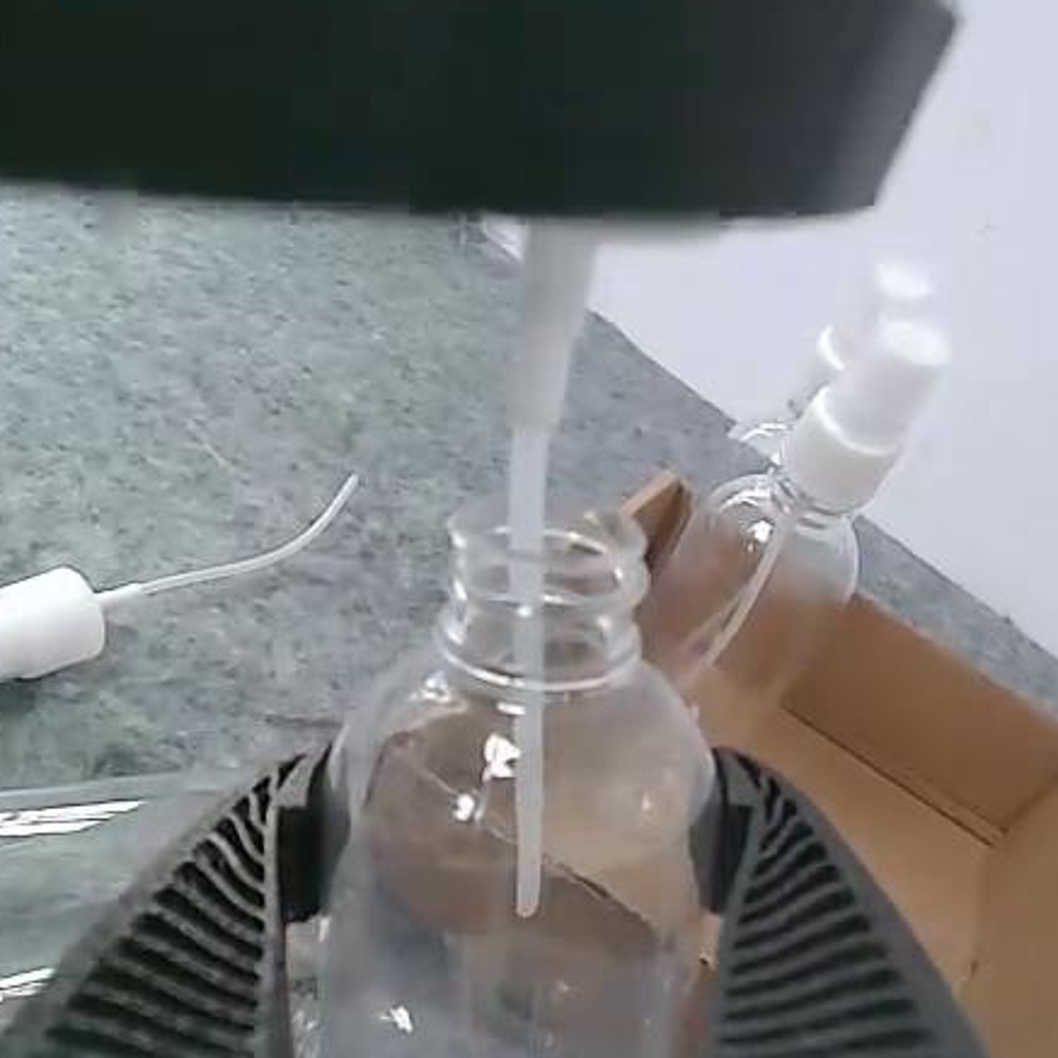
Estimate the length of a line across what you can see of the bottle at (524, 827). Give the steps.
Actual size ≈ 4.0 cm
Opposite edges: (335, 814), (705, 841)
Size in the image = √((705 - 335)² + (841 - 814)²) = 371 px
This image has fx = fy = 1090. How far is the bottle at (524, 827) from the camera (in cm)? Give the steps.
Depth = focal length · actual size / size in the image = 1090 · 4.0 / 371 = 11.8 cm
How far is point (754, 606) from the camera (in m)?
0.262
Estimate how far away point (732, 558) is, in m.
0.256
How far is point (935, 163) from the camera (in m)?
0.431
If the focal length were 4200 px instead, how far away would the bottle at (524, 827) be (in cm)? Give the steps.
Depth = focal length · actual size / size in the image = 4200 · 4.0 / 371 = 45.3 cm
